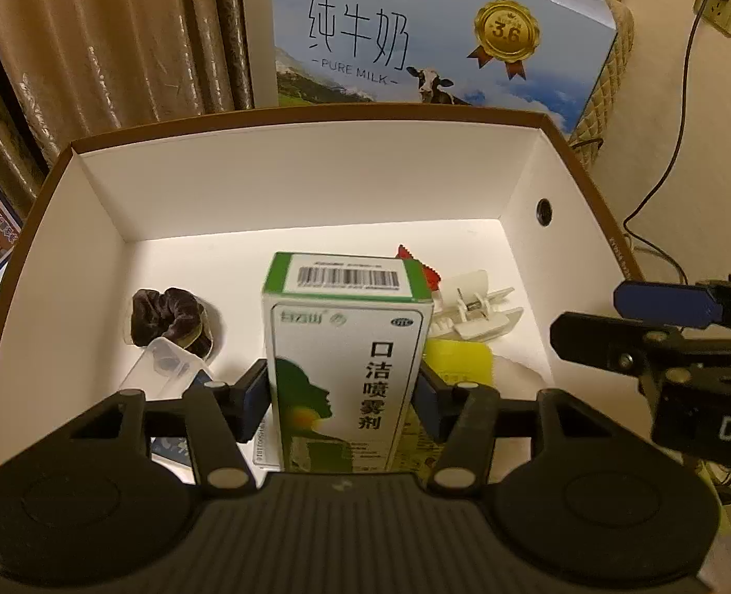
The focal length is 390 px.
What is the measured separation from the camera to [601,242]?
7.89 inches

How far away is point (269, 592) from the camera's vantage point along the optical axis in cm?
3.8

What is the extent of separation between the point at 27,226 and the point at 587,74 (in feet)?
1.23

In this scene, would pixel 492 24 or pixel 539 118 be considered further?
pixel 539 118

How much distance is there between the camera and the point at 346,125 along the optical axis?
227 millimetres

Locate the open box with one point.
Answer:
(107, 199)

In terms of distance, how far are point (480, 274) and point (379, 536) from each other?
21.7 cm

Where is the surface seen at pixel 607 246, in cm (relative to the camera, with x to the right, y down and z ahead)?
(14.3, -2.7, 19.5)

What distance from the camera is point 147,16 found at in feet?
2.58

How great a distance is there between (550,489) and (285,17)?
36.2 cm

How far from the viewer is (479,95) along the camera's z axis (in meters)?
0.26

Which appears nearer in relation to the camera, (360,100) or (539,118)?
(539,118)

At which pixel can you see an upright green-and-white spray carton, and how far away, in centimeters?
[346,355], 12.1 centimeters

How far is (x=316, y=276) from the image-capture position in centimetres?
12.1

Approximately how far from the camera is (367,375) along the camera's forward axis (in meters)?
0.12

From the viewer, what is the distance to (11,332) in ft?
0.46

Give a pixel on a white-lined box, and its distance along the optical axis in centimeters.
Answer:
(310, 178), 26.5 centimeters

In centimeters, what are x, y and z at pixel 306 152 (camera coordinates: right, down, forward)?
(-3.9, -9.6, 24.2)

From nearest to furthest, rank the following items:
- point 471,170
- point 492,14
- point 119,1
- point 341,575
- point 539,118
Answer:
point 341,575, point 492,14, point 539,118, point 471,170, point 119,1

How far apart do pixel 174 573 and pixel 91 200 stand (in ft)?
0.93
